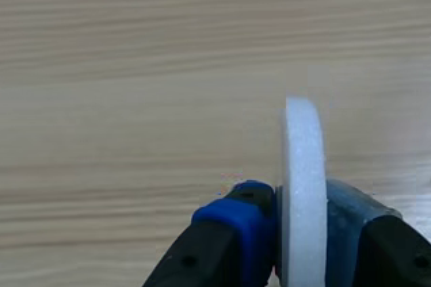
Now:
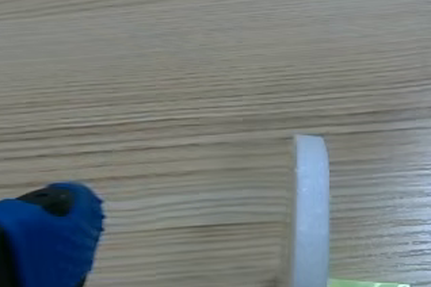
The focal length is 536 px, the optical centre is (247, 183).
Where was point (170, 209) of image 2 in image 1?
hidden
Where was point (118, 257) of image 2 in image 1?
out of view
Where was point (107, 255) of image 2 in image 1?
out of view
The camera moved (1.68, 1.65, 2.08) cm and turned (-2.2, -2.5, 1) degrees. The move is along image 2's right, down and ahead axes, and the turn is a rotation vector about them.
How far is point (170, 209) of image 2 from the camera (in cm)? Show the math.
Match in image 1: hidden, so can't triangulate
Depth by eye ≈ 18.8 cm
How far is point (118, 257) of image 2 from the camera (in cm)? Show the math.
Match in image 1: out of view, so can't triangulate
Depth by eye ≈ 18.3 cm
